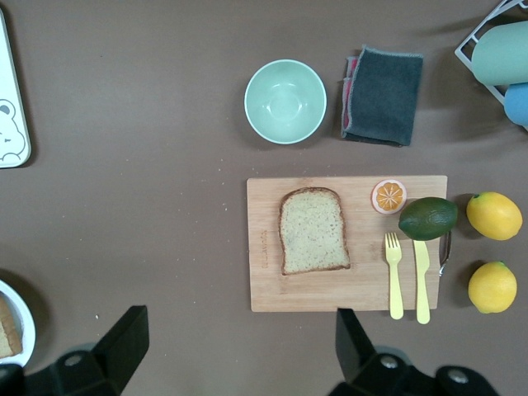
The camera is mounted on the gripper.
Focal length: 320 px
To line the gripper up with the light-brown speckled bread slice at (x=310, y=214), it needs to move 89 mm to the right.
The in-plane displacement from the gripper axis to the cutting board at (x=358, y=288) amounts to 176 mm to the right and 140 mm down.
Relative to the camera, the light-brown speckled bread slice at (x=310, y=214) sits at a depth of 533 mm.
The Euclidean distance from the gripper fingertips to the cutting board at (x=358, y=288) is 439 mm.
